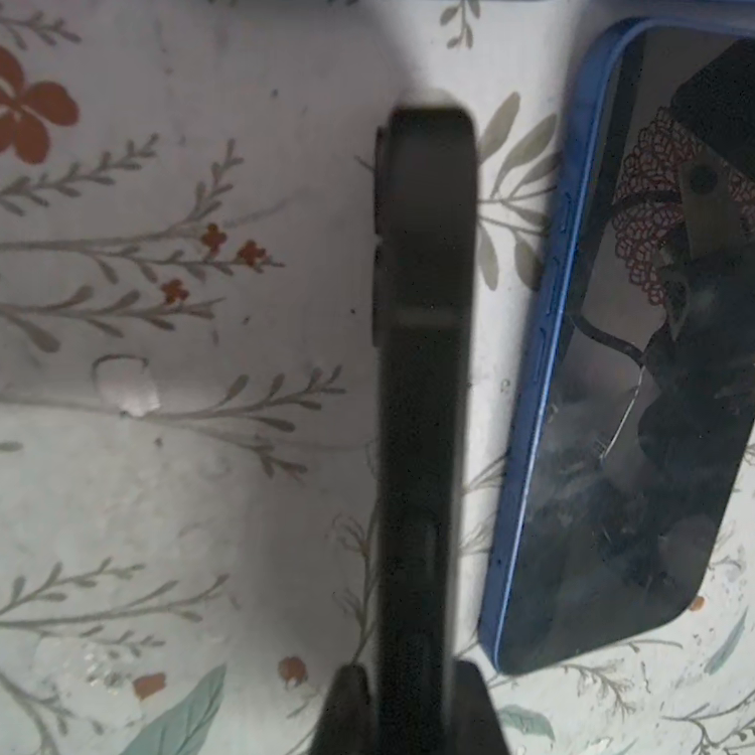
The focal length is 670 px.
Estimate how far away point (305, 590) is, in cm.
14.2
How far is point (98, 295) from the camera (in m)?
0.10
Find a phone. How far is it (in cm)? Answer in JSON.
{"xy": [708, 114], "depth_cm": 13.2}
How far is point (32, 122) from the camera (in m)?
0.09
